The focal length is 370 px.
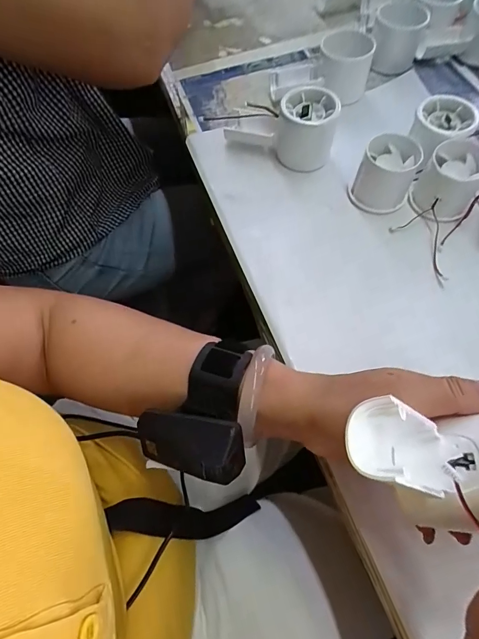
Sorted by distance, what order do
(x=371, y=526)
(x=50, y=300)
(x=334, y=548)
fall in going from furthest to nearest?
1. (x=334, y=548)
2. (x=50, y=300)
3. (x=371, y=526)

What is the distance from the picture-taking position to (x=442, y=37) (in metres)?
0.468

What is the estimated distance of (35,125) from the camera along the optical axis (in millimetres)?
421

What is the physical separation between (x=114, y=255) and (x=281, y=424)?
43.2cm

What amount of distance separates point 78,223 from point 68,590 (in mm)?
465

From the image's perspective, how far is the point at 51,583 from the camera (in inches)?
6.27

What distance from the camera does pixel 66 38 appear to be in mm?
429

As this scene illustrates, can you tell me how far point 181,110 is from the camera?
1.441 ft

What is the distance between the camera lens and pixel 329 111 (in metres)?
0.357

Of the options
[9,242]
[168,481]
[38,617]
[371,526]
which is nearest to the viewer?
[38,617]

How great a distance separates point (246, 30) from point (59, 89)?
0.274 metres

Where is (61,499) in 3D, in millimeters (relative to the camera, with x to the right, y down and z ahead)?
(-85, 86, 176)

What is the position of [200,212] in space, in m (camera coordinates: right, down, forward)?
(-0.072, -0.194, 0.669)

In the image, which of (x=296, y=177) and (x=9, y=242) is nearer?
(x=296, y=177)

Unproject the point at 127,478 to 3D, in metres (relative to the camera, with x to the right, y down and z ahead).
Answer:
(-0.097, 0.138, 0.319)

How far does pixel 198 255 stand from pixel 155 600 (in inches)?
22.14

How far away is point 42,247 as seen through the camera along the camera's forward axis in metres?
0.512

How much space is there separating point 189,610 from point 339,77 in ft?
1.794

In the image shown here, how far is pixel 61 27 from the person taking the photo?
41.2 cm

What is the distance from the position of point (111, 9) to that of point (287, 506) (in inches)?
22.28

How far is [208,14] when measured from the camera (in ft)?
1.747

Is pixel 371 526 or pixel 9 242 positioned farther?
pixel 9 242

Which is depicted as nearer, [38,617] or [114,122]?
[38,617]
